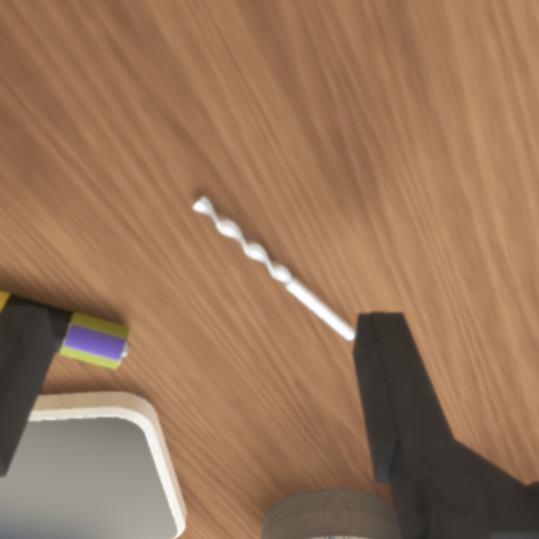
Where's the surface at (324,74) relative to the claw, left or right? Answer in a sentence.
Relative to my fingers, the surface at (324,74) is on my right.
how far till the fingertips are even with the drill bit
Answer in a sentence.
Projected onto the approach axis, the distance from the fingertips to the drill bit comes to 2.1 centimeters.
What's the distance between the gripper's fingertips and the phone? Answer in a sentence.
From the end effector fingertips to the phone it is 9.5 centimeters.
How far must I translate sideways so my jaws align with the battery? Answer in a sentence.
Laterally, the battery lies away from the gripper tips by 3.5 centimeters left.
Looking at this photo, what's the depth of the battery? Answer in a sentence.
The battery lies at roughly 13.5 centimeters from the camera.
